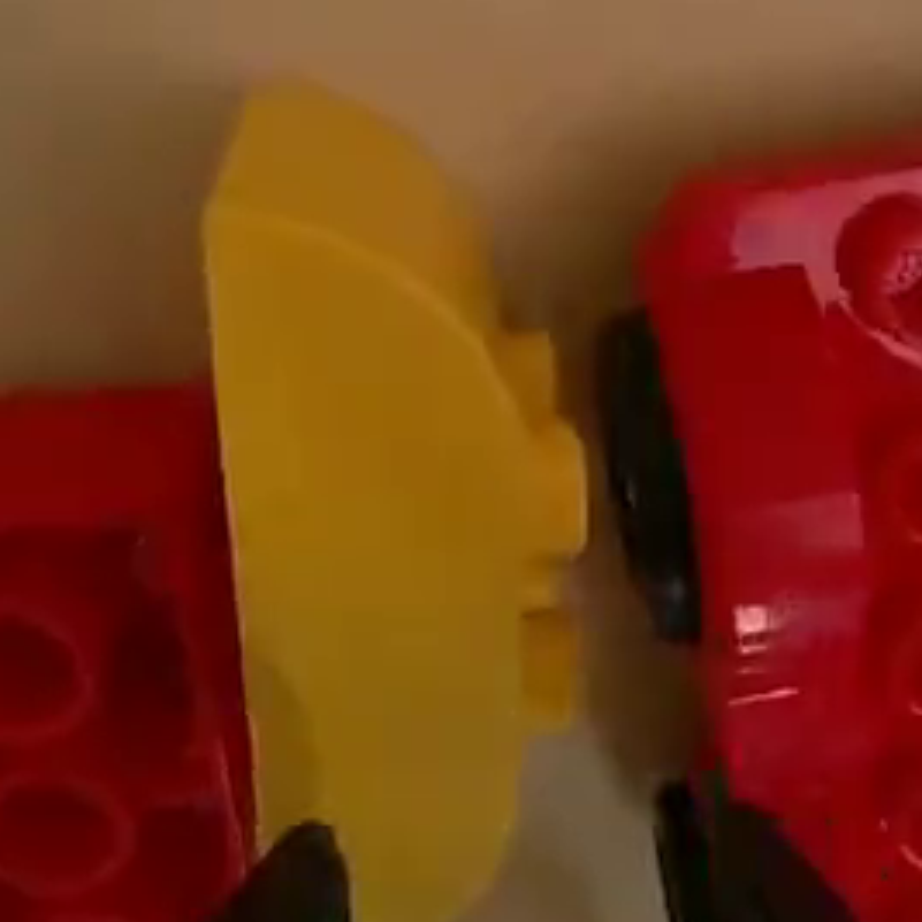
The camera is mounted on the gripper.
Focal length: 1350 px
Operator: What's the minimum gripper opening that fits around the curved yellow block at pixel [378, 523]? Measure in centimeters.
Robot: 2.4 cm
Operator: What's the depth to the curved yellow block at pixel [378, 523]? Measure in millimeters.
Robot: 91 mm
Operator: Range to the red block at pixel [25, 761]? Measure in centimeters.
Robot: 10.0 cm
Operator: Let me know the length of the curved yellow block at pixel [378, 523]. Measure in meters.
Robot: 0.064 m
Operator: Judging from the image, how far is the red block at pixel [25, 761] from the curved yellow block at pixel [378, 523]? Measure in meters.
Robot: 0.035 m
